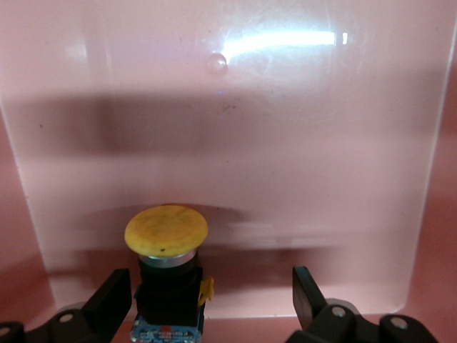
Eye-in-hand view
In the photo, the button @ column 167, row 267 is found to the left of the gripper.
